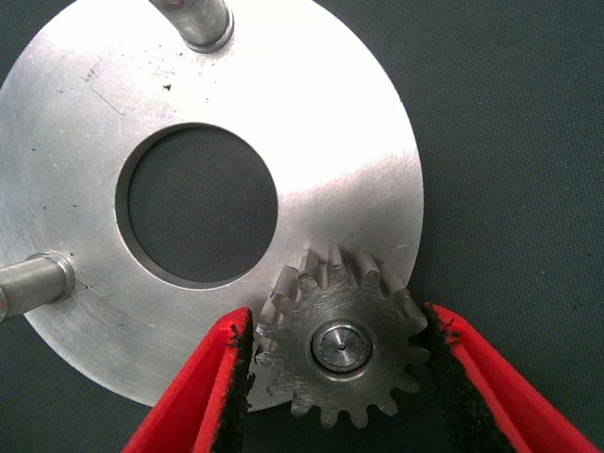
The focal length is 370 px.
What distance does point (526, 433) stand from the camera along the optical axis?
0.063 m

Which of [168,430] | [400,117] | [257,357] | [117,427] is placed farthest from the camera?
[117,427]

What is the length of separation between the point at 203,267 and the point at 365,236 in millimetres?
53

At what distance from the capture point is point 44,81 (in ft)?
0.352

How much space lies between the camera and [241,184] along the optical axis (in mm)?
115

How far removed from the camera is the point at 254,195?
0.115m

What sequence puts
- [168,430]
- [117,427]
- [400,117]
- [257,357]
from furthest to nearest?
[117,427] → [400,117] → [257,357] → [168,430]

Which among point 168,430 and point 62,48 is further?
point 62,48

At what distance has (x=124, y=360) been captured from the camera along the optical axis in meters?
0.117

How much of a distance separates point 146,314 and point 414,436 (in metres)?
0.099

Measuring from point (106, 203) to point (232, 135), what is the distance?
0.146ft

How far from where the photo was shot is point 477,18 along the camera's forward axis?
0.108 metres

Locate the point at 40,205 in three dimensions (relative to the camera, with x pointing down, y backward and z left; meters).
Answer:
(-0.009, -0.112, 0.082)

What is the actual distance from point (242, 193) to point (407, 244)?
53 millimetres

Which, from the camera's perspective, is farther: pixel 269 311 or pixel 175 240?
pixel 175 240

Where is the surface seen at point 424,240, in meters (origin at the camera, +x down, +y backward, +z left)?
(0.002, -0.116, -0.038)

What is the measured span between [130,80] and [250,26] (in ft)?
0.126

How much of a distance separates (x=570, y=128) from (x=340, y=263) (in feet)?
0.284

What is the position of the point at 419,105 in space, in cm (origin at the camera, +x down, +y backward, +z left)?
(-3.9, -11.1, -3.5)

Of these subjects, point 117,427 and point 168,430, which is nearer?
point 168,430

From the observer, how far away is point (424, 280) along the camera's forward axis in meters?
0.118

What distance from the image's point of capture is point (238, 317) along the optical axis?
0.087 metres

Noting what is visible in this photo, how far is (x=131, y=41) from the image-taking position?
104 mm
